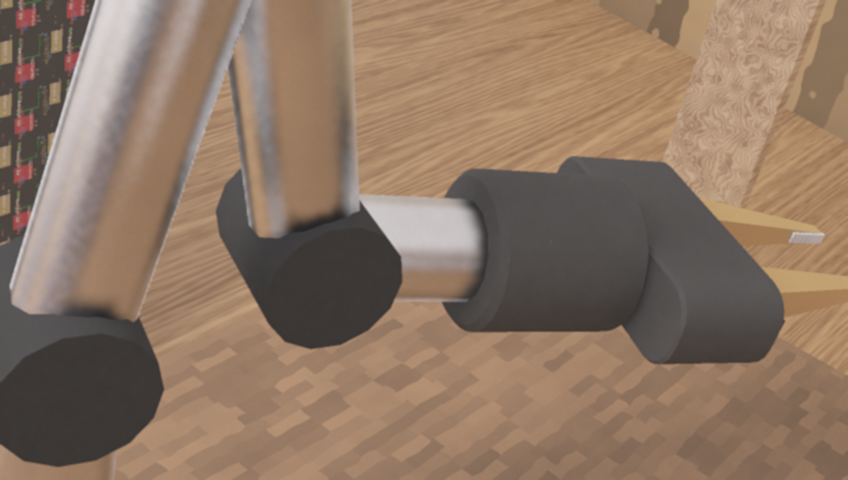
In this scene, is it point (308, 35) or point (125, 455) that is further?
point (125, 455)

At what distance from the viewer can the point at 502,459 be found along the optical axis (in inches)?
26.21

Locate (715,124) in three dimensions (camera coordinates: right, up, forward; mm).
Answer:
(494, 196, 2032)

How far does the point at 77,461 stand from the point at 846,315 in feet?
7.407

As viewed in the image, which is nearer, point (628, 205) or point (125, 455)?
point (628, 205)

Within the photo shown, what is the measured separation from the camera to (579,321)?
1.664ft

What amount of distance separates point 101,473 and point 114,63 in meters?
0.161

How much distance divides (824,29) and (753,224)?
2.812m

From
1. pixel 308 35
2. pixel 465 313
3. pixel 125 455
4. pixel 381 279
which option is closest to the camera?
pixel 308 35

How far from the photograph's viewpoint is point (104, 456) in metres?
0.431

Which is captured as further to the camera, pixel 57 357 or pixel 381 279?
pixel 381 279

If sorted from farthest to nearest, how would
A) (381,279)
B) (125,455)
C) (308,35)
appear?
1. (125,455)
2. (381,279)
3. (308,35)

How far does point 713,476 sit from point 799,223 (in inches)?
6.62

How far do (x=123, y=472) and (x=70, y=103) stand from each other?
287mm

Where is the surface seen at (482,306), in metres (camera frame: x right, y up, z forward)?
(0.024, -0.027, 0.490)

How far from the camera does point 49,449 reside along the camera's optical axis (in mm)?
400

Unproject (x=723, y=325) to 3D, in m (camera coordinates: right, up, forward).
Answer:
(0.123, -0.035, 0.494)

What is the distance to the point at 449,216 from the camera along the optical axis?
1.589 ft

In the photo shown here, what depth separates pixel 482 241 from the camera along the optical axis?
0.486 meters

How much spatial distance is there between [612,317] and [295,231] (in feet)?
0.493

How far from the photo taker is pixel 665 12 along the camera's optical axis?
3.566 meters

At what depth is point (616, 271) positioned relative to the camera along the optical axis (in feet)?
1.631

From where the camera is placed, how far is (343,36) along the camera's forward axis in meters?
0.392
